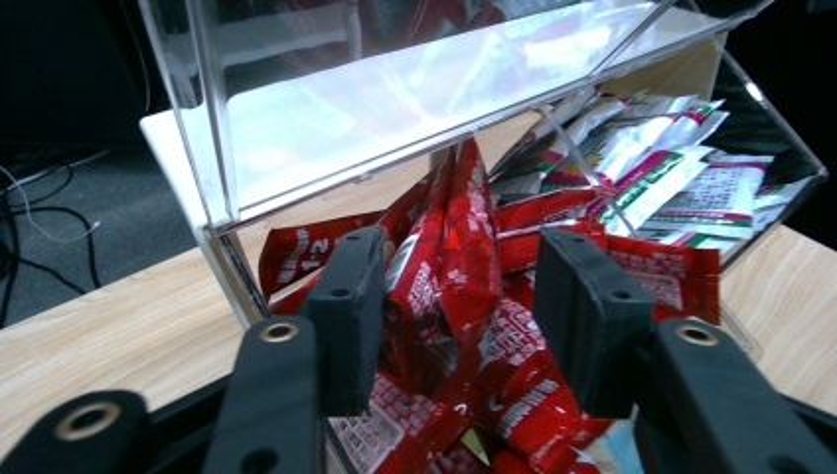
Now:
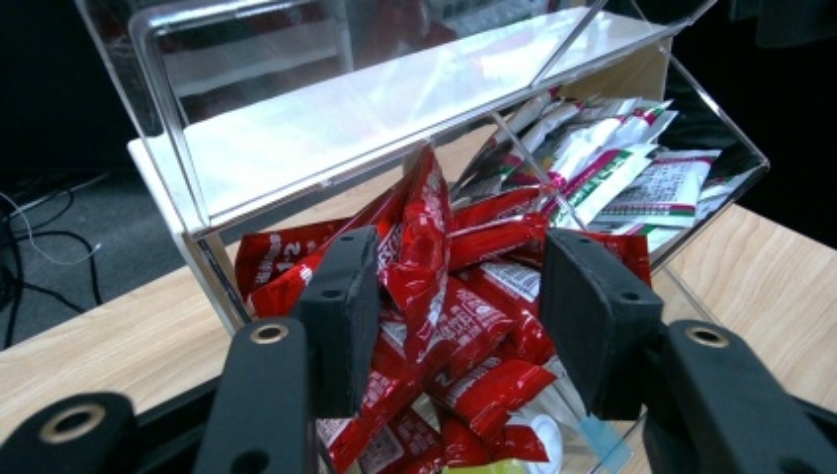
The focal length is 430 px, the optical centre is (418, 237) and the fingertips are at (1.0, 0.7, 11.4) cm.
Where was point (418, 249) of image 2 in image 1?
[466, 252]
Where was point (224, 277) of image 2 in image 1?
[247, 276]
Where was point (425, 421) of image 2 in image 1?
[470, 449]
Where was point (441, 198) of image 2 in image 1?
[485, 195]
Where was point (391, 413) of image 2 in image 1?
[441, 446]
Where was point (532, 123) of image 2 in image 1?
[572, 119]
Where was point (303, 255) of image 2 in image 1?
[329, 253]
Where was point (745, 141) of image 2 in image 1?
[800, 147]
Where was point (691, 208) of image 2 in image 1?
[747, 218]
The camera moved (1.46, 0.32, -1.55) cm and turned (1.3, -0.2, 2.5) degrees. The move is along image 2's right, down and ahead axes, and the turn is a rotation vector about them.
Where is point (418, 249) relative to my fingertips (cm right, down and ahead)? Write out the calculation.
Match in image 1: (466, 252)
Lens distortion: small
Without the rotation = (466, 252) rotated by (-1.3, 0.2, -2.5) degrees = (468, 260)
Parallax in x = 468 - 418 = 50 px
Pixels from centre = 468 - 418 = 50 px
Depth = (focal length · move right - pixels from centre · move ahead) / parallax = (430 · 1.46 - 50 · (-1.55)) / 50 = (627.8 - (-77.5)) / 50 = 705.3 / 50 = 14.1 cm
Right of the camera = (x - centre x) · depth / focal length = (418 - 418) · 14.1 / 430 = 0.0 cm
Down from the camera = (y - centre y) · depth / focal length = (249 - 237) · 14.1 / 430 = 0.4 cm
From the fingertips = (right, down, depth) - fingertips = (0.0, 0.4, 14.1) - (1.0, 0.7, 11.4) = (-1.0, -0.3, 2.7) cm
If I closed now, would that point be between the fingertips? no
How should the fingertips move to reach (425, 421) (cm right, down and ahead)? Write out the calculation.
Match in image 1: (470, 449)
Lens distortion: small
Without the rotation = (470, 449) rotated by (-1.3, 0.2, -2.5) degrees = (482, 459)
Parallax in x = 482 - 425 = 57 px
Pixels from centre = 482 - 418 = 64 px
Depth = (focal length · move right - pixels from centre · move ahead) / parallax = (430 · 1.46 - 64 · (-1.55)) / 57 = (627.8 - (-99.2)) / 57 = 727 / 57 = 12.8 cm
Right of the camera = (x - centre x) · depth / focal length = (425 - 418) · 12.8 / 430 = 0.2 cm
Down from the camera = (y - centre y) · depth / focal length = (421 - 237) · 12.8 / 430 = 5.5 cm
From the fingertips = (right, down, depth) - fingertips = (0.2, 5.5, 12.8) - (1.0, 0.7, 11.4) = (-0.8, 4.8, 1.4) cm
If I closed now, would that point be between the fingertips? no
